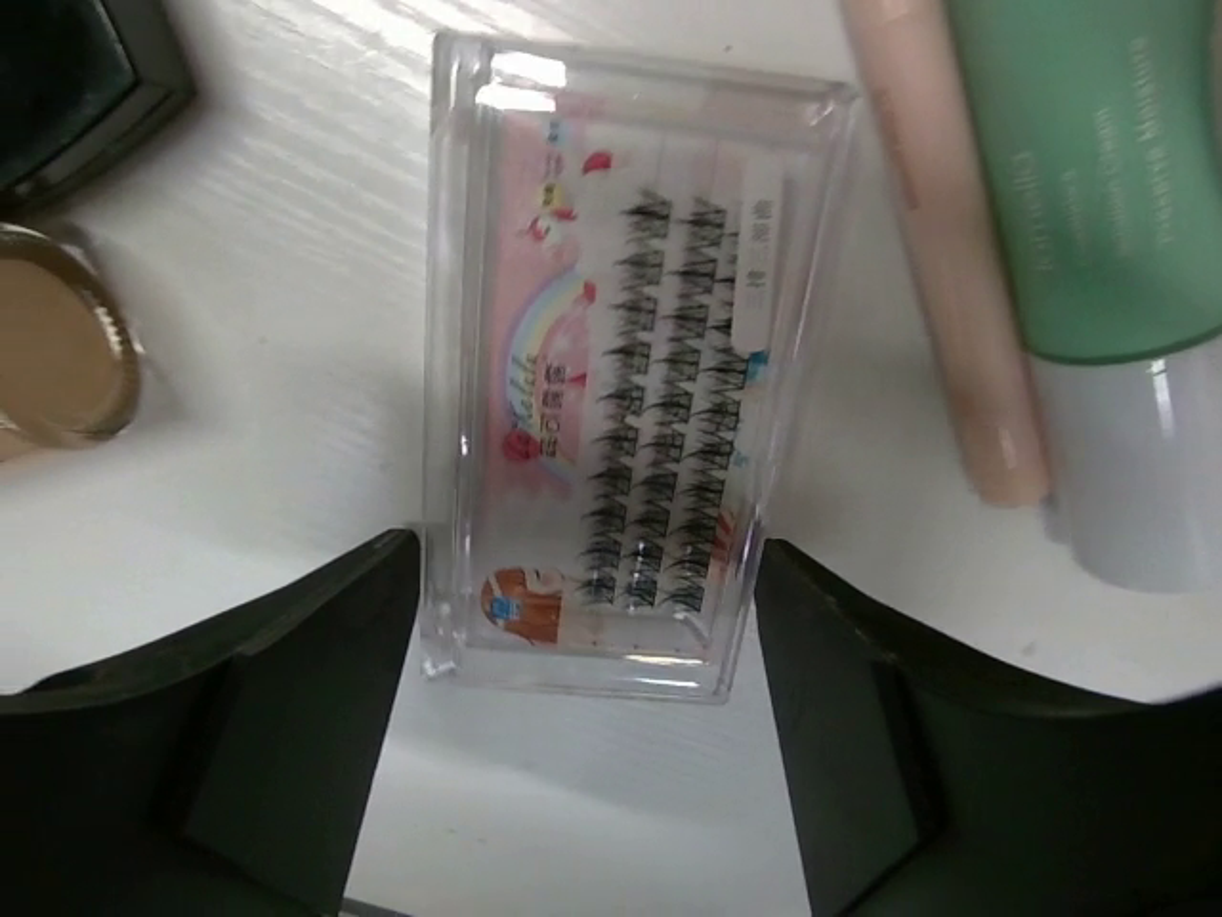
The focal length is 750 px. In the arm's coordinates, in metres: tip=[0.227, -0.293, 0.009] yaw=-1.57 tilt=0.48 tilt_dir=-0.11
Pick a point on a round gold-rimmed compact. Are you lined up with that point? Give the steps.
Round gold-rimmed compact: pixel (48, 354)
Where the gripper would land: (580, 549)
Offset right in the image ≈ -0.081 m
Offset up in the image ≈ 0.044 m
Image right, in the arm's axes = (cos(yaw), sin(yaw)) = (cos(-1.57), sin(-1.57)) = (0.001, -1.000)
Image up, in the arm's axes = (-sin(yaw), cos(yaw)) = (1.000, 0.001)
Move = offset right × image right + offset up × image up = -0.081 × (0.001, -1.000) + 0.044 × (1.000, 0.001) = (0.044, 0.081) m
Goal = tip + move = (0.227, -0.293) + (0.044, 0.081) = (0.271, -0.212) m
Length of the move = √(0.044² + 0.081²) = 0.092 m
Lined up (within 0.02 m)? 0.092 ≥ 0.02, so no
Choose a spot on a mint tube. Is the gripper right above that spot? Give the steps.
Mint tube: pixel (1098, 191)
Where the gripper would land: (580, 549)
Offset right in the image ≈ 0.073 m
Offset up in the image ≈ 0.068 m
Image right, in the arm's axes = (cos(yaw), sin(yaw)) = (cos(-1.57), sin(-1.57)) = (0.001, -1.000)
Image up, in the arm's axes = (-sin(yaw), cos(yaw)) = (1.000, 0.001)
Move = offset right × image right + offset up × image up = 0.073 × (0.001, -1.000) + 0.068 × (1.000, 0.001) = (0.068, -0.073) m
Goal = tip + move = (0.227, -0.293) + (0.068, -0.073) = (0.295, -0.366) m
Length of the move = √(0.068² + (-0.073)²) = 0.100 m
Lined up (within 0.02 m)? 0.100 ≥ 0.02, so no
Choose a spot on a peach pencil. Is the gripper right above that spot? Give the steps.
Peach pencil: pixel (946, 249)
Where the gripper would land: (580, 549)
Offset right in the image ≈ 0.061 m
Offset up in the image ≈ 0.058 m
Image right, in the arm's axes = (cos(yaw), sin(yaw)) = (cos(-1.57), sin(-1.57)) = (0.001, -1.000)
Image up, in the arm's axes = (-sin(yaw), cos(yaw)) = (1.000, 0.001)
Move = offset right × image right + offset up × image up = 0.061 × (0.001, -1.000) + 0.058 × (1.000, 0.001) = (0.058, -0.061) m
Goal = tip + move = (0.227, -0.293) + (0.058, -0.061) = (0.285, -0.354) m
Length of the move = √(0.058² + (-0.061)²) = 0.084 m
Lined up (within 0.02 m)? 0.084 ≥ 0.02, so no
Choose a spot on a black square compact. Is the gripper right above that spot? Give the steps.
Black square compact: pixel (77, 77)
Where the gripper would land: (580, 549)
Offset right in the image ≈ -0.067 m
Offset up in the image ≈ 0.082 m
Image right, in the arm's axes = (cos(yaw), sin(yaw)) = (cos(-1.57), sin(-1.57)) = (0.001, -1.000)
Image up, in the arm's axes = (-sin(yaw), cos(yaw)) = (1.000, 0.001)
Move = offset right × image right + offset up × image up = -0.067 × (0.001, -1.000) + 0.082 × (1.000, 0.001) = (0.082, 0.067) m
Goal = tip + move = (0.227, -0.293) + (0.082, 0.067) = (0.309, -0.226) m
Length of the move = √(0.082² + 0.067²) = 0.106 m
Lined up (within 0.02 m)? 0.106 ≥ 0.02, so no
